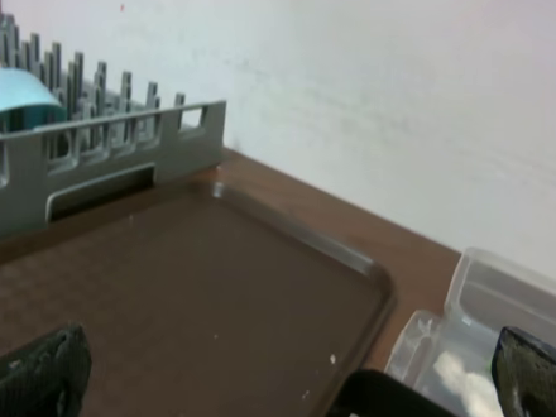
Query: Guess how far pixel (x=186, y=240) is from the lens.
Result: Pixel (x=186, y=240) sits about 43.9cm away.
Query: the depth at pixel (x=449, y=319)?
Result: I'd estimate 27.6cm.
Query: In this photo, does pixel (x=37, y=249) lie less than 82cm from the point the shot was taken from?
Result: yes
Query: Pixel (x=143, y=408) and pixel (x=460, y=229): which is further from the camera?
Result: Pixel (x=460, y=229) is further.
